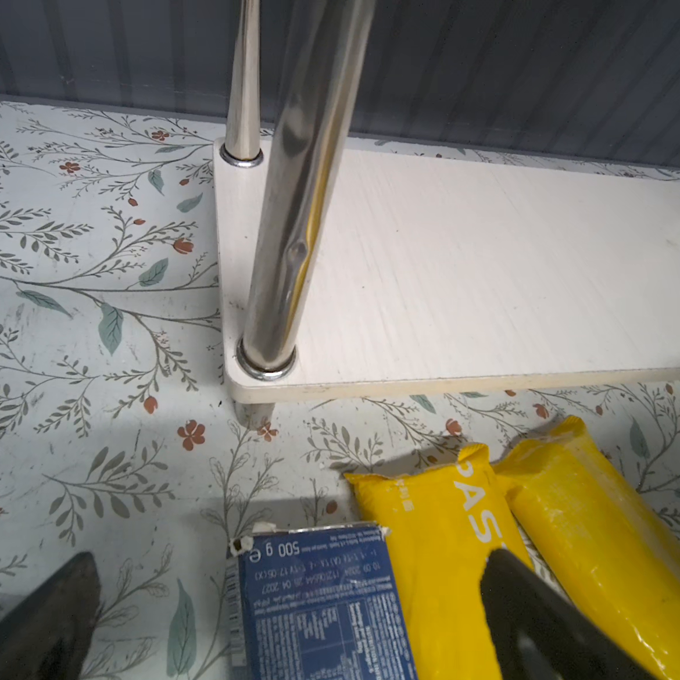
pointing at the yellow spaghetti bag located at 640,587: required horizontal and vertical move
Move 18.0 cm to the right and 10.4 cm down.
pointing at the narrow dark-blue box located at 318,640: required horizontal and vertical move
Move 1.2 cm to the right and 8.5 cm down.
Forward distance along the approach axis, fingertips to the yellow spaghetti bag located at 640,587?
About 6.4 cm, forward only.
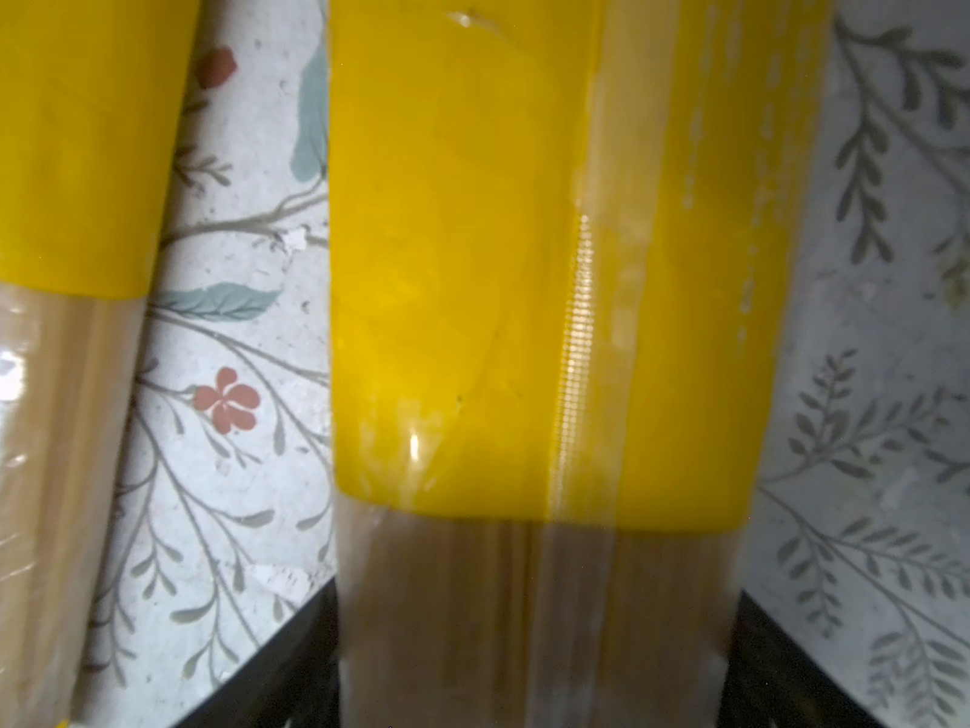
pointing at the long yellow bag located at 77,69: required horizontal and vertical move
Move 7.7 cm to the left and 9.8 cm up.
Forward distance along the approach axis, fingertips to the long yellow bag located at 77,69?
About 1.7 cm, forward only.
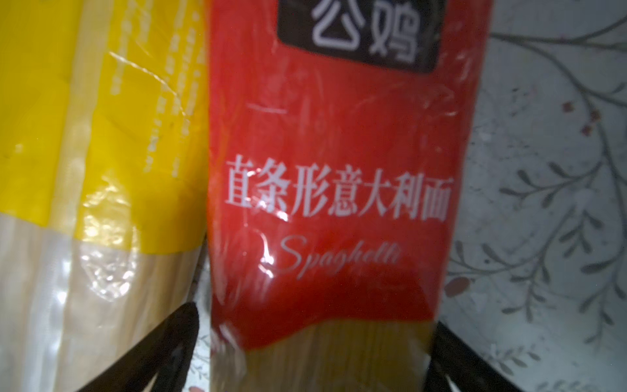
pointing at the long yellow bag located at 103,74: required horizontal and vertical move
Move 5.8 cm to the left and 8.8 cm up.
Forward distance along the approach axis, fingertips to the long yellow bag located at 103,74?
About 0.7 cm, forward only.
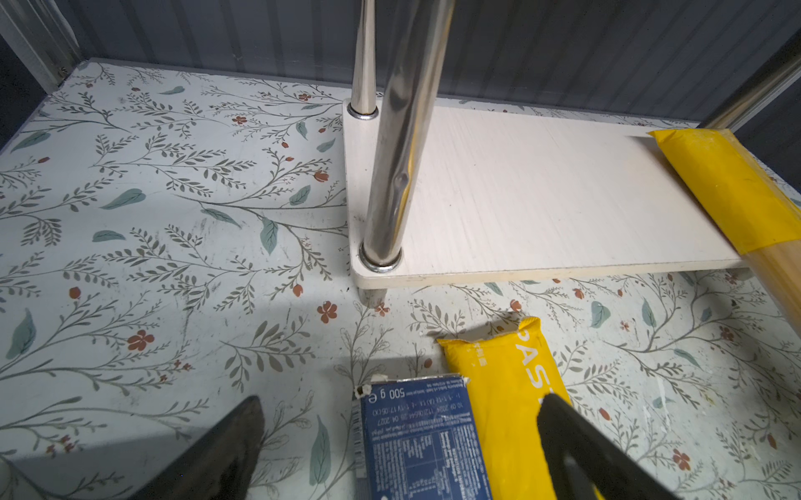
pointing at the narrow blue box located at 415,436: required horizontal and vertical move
Move 0.9 cm to the right and 8.0 cm down.
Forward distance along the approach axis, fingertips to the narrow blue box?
About 4.0 cm, forward only.
